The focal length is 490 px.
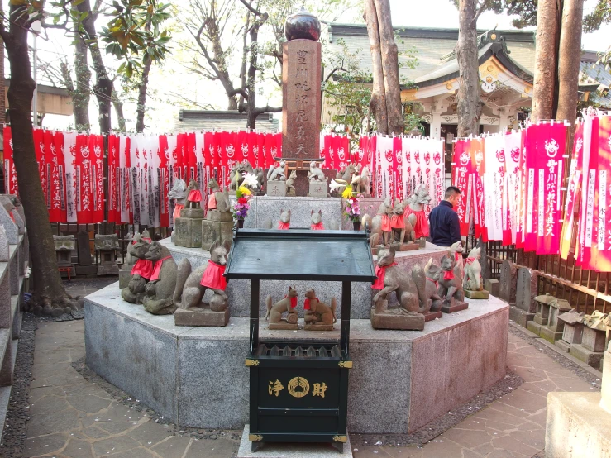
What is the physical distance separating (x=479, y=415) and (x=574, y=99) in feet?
21.8

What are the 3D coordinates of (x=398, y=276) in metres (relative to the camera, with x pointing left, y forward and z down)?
(-1.03, 5.47, 0.53)

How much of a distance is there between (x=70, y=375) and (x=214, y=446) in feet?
8.73

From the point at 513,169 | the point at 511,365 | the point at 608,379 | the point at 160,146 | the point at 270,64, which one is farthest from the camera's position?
the point at 270,64

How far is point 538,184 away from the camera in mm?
8156

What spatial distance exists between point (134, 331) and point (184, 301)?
0.70 m

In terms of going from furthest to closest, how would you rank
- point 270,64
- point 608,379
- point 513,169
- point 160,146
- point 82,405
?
1. point 270,64
2. point 160,146
3. point 513,169
4. point 82,405
5. point 608,379

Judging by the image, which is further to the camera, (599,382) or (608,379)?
(599,382)

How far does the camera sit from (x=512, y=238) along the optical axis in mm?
9070

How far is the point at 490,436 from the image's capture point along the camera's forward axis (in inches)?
196

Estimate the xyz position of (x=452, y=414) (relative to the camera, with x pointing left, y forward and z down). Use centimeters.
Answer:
(-161, 540, 204)

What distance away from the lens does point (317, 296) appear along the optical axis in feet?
19.7

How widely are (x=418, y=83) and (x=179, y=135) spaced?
8045 mm

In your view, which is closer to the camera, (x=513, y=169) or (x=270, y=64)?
(x=513, y=169)

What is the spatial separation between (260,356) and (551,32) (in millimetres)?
8992

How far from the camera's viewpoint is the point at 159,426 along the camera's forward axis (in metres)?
4.99

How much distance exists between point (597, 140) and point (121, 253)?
38.7 feet

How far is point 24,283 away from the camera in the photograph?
30.5 ft

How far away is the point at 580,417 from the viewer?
11.8ft

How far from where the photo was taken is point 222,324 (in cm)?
530

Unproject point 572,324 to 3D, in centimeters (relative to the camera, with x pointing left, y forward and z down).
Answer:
(-400, 738, 143)

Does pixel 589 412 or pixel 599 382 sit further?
pixel 599 382

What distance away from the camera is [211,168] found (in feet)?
42.4
